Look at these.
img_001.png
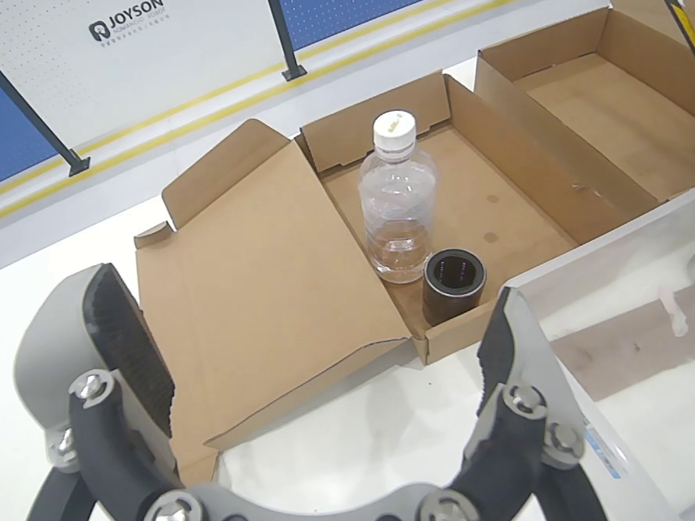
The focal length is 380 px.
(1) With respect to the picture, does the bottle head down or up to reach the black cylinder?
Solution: Down
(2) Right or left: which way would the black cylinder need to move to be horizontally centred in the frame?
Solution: Left
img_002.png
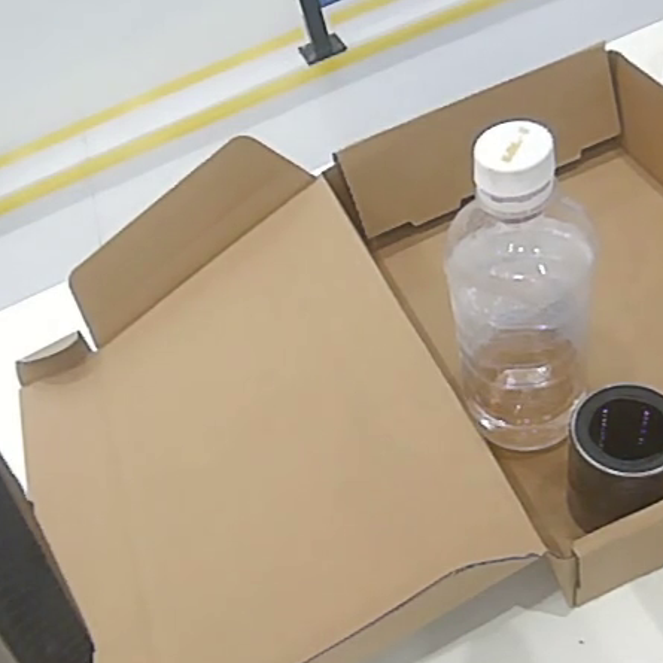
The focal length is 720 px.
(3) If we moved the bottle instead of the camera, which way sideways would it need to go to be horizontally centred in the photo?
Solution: Left
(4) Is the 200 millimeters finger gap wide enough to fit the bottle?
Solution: Yes
